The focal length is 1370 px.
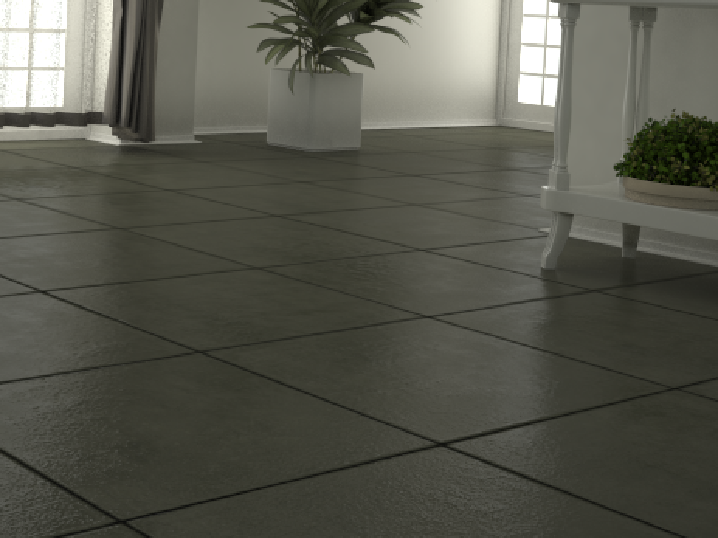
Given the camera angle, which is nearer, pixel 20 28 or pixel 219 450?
pixel 219 450

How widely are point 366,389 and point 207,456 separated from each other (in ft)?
1.54

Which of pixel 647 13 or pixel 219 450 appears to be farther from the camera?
pixel 647 13

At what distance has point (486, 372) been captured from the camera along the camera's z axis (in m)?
2.61

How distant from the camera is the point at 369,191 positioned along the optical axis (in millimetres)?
4961

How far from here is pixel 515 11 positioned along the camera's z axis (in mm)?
7973

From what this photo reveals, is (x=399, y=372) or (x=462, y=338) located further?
(x=462, y=338)

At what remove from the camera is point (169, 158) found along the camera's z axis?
220 inches

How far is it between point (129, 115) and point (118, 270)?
2417mm

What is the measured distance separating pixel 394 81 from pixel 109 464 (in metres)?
5.73

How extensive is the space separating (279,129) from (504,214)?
6.33ft

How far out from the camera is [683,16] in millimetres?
3890

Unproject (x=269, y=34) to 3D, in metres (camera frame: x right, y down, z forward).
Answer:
(-0.45, -1.18, 6.85)

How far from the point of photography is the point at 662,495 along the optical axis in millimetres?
2027

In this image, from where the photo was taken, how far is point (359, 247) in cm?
382

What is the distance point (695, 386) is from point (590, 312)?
0.59 metres

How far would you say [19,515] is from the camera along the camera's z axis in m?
1.77

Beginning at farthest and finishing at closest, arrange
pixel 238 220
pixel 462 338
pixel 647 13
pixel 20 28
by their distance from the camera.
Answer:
pixel 20 28, pixel 238 220, pixel 647 13, pixel 462 338

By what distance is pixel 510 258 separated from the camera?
3.80 metres

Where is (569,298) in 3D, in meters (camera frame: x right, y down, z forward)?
(0.49, 0.06, 3.32)

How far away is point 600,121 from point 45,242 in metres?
1.68

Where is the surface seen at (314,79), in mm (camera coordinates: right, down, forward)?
(-198, -841, 6091)

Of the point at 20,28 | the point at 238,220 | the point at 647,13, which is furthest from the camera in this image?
the point at 20,28
